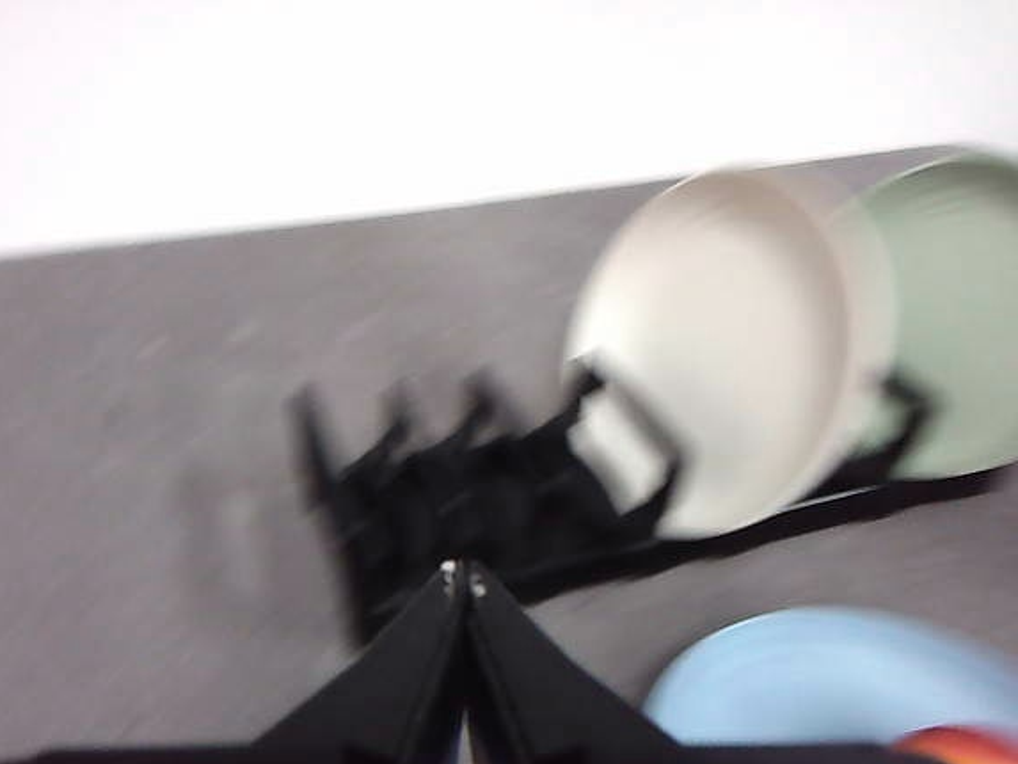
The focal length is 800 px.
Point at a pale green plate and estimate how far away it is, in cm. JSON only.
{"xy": [944, 217], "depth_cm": 47.9}
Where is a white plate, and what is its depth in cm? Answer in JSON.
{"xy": [736, 302], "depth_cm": 42.3}
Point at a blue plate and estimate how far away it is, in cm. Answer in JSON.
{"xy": [802, 674], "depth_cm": 37.3}
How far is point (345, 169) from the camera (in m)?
0.780
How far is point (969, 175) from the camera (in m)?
0.465
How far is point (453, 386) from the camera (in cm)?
57.8
